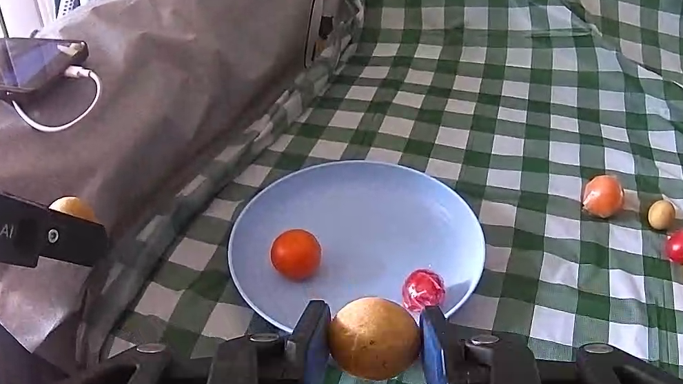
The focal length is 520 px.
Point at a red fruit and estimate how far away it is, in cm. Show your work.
Pixel: (424, 287)
Edge pixels: (402, 296), (443, 281)
Apparent span = sqrt((443 - 402)^2 + (296 - 281)^2) = 44 px
Real span ≈ 3.1 cm
Distance from the camera = focal length * real span / apparent span = 520 * 3.1 / 44 = 36.6 cm
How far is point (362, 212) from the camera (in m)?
0.45
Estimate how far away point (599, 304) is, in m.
0.37
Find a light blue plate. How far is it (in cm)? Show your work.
Pixel: (379, 219)
Edge pixels: (228, 254), (482, 230)
Apparent span = sqrt((482 - 228)^2 + (254 - 230)^2) = 255 px
Real span ≈ 20.1 cm
Distance from the camera = focal length * real span / apparent span = 520 * 20.1 / 255 = 41.0 cm
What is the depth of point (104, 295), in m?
0.35
